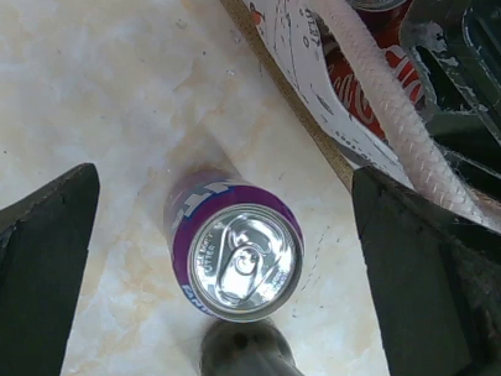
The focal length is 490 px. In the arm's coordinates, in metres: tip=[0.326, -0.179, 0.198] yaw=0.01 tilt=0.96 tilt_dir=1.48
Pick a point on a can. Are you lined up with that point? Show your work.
Can: pixel (234, 236)
Where the gripper would land if lowered straight down: (190, 168)
Offset right in the image ≈ 0.013 m
Offset up in the image ≈ -0.029 m
Image right, in the arm's axes = (cos(yaw), sin(yaw)) = (cos(0.01), sin(0.01)) = (1.000, 0.010)
Image up, in the arm's axes = (-sin(yaw), cos(yaw)) = (-0.010, 1.000)
Move = offset right × image right + offset up × image up = 0.013 × (1.000, 0.010) + (-0.029) × (-0.010, 1.000) = (0.013, -0.029) m
Target = tip + move = (0.326, -0.179) + (0.013, -0.029) = (0.339, -0.208) m
Distance to move = √(0.013² + (-0.029)²) = 0.032 m
Lined up (within 0.02 m)? 0.032 ≥ 0.02, so no
